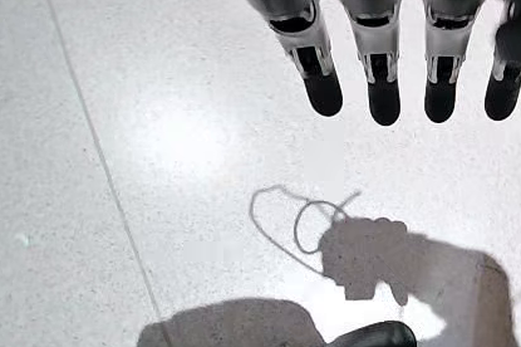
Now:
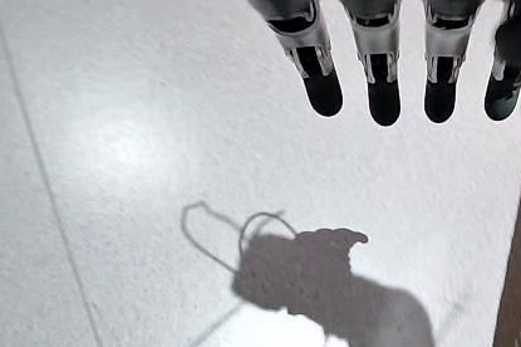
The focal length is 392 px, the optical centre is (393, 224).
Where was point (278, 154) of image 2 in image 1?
[313, 122]
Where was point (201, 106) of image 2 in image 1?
[239, 78]
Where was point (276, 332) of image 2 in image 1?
[318, 296]
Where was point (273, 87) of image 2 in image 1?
hidden
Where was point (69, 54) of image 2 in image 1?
[116, 36]
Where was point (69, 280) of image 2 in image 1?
[126, 248]
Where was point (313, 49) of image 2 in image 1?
on the gripper
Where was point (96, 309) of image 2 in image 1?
[151, 274]
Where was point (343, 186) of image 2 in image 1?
[378, 152]
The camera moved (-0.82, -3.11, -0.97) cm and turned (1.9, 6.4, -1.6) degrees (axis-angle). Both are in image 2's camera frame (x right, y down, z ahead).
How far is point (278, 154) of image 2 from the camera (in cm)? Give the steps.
In image 1: (313, 122)
Lens distortion: small
Corrected for the turn = (313, 122) rotated by (-1.9, -6.4, 1.6) degrees = (270, 130)
Shift in y = 130 − 154 = -24 px
Pixels from centre = 130 − 224 = -94 px
Depth = (focal length × move down − pixels from centre × move ahead) ÷ shift = (392 × (-3.11) − (-94) × (-0.97)) ÷ (-24) = (-1219.12 − 91.18) ÷ (-24) = -1310.3 ÷ (-24) = 54.6 cm
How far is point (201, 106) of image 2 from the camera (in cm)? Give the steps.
In image 1: (239, 78)
Lens distortion: small
Corrected for the turn = (239, 78) rotated by (-1.9, -6.4, 1.6) degrees = (192, 81)
Shift in y = 81 − 106 = -25 px
Pixels from centre = 81 − 224 = -143 px
Depth = (focal length × move down − pixels from centre × move ahead) ÷ shift = (392 × (-3.11) − (-143) × (-0.97)) ÷ (-25) = (-1219.12 − 138.71) ÷ (-25) = -1357.83 ÷ (-25) = 54.3 cm
